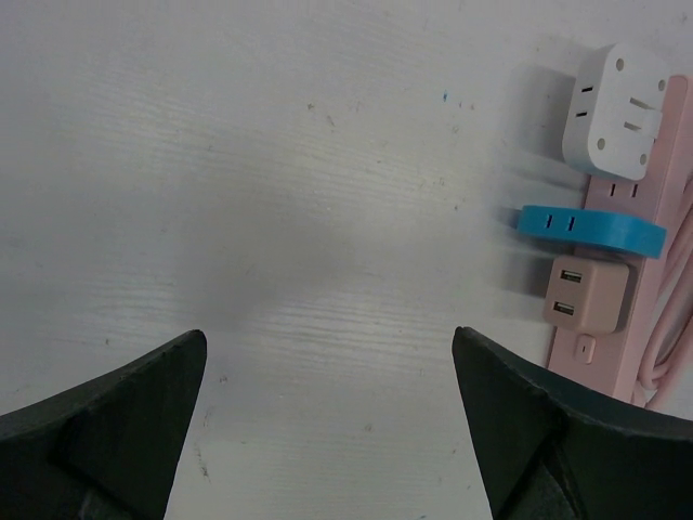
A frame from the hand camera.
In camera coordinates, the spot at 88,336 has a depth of 20.8 centimeters.
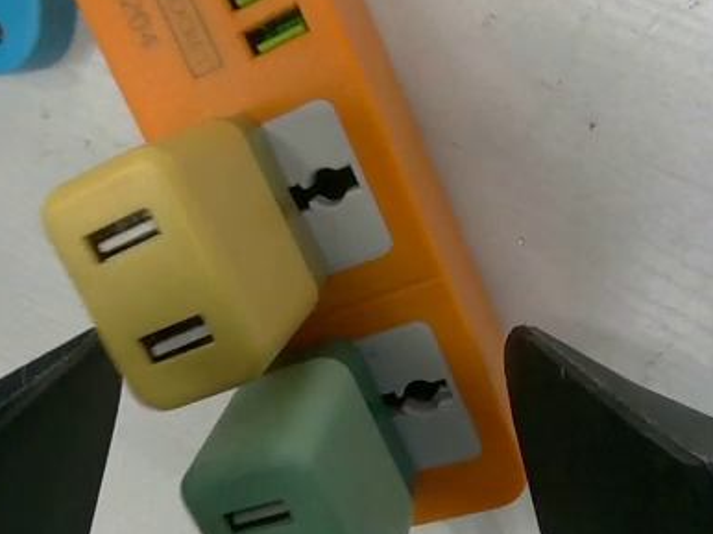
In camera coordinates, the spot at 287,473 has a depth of 11.7 centimeters.
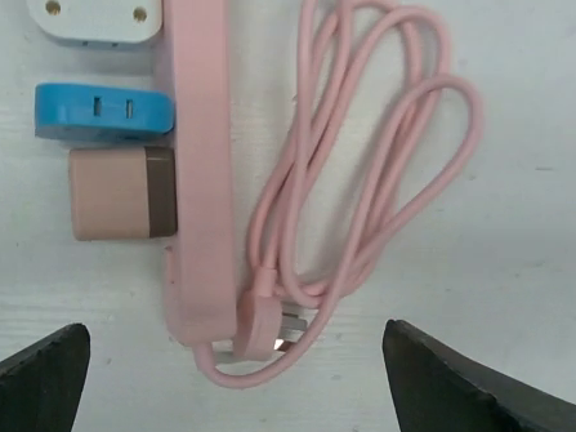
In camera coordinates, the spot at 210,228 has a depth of 22.7 centimeters.
